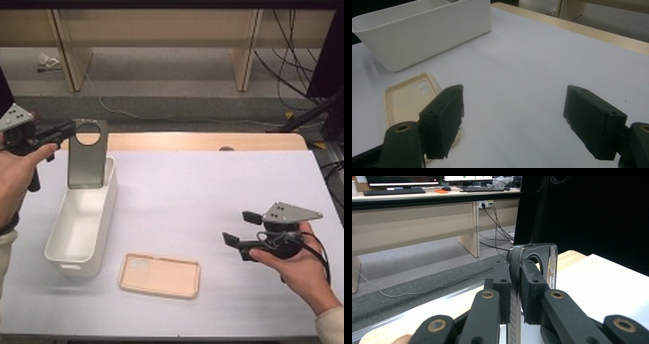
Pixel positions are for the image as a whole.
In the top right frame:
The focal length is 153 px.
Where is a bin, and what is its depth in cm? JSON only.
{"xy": [423, 31], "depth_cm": 29.7}
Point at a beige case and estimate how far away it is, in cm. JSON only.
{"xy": [405, 101], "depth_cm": 25.2}
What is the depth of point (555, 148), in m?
0.18
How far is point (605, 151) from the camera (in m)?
0.07
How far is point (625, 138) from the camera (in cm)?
6.2
